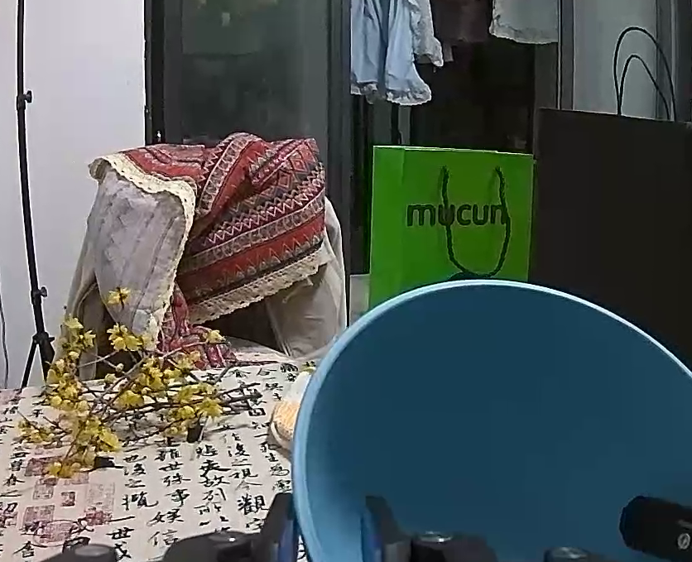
Query: Does the tilted large blue bowl at x=513, y=435 sit beyond the 40 centimeters mark from the camera? (yes/no)
Result: No.
Query: What distance is pixel x=326, y=282 from the camera at?
Result: 135.8 centimeters.
Query: is pixel x=456, y=430 closer than 9 centimeters to the camera
(yes/no)
Result: No.
Query: Tell me the distance from the viewpoint to pixel x=437, y=429.
Result: 21.0 centimeters.
Query: What's the depth of pixel x=103, y=26 in this frame?
Result: 175.5 centimeters.
